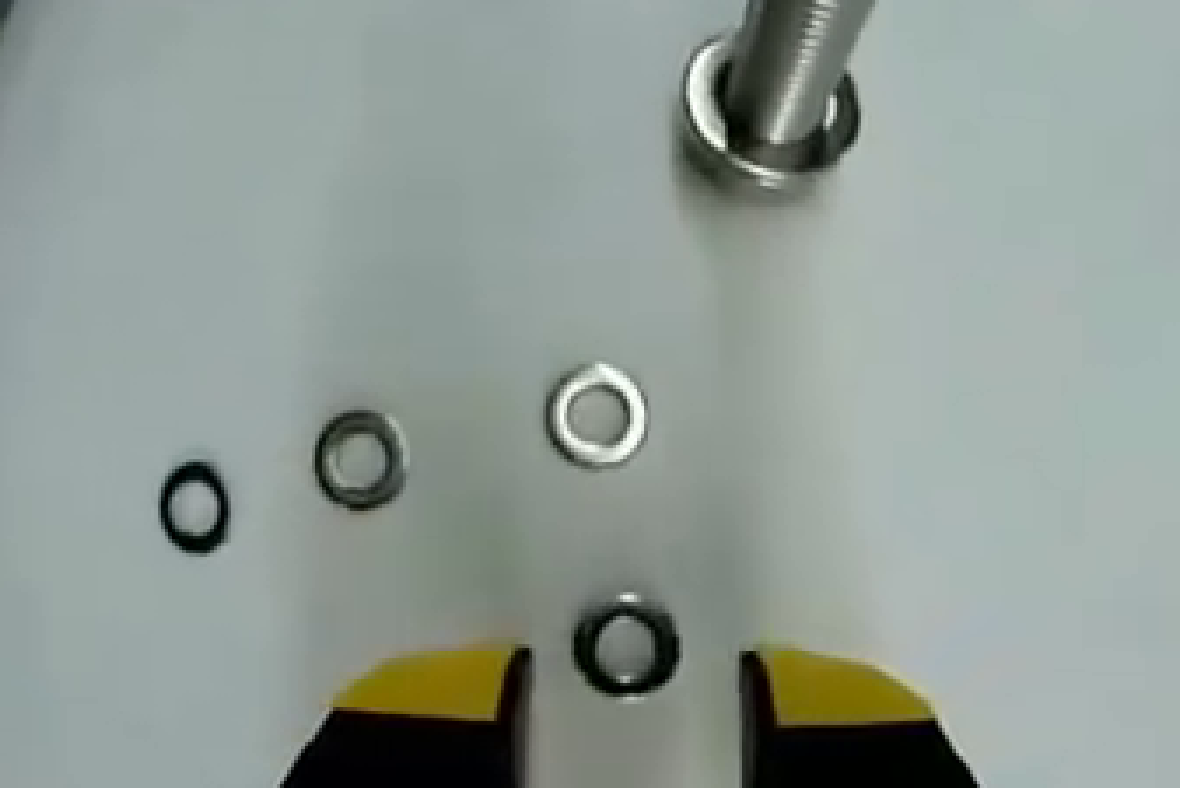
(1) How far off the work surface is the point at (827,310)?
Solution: The point at (827,310) is 0mm above the work surface.
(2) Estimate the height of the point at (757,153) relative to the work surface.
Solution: Relative to the work surface, the height of the point at (757,153) is 17mm.
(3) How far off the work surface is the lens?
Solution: The lens's height over the work surface is 137mm.
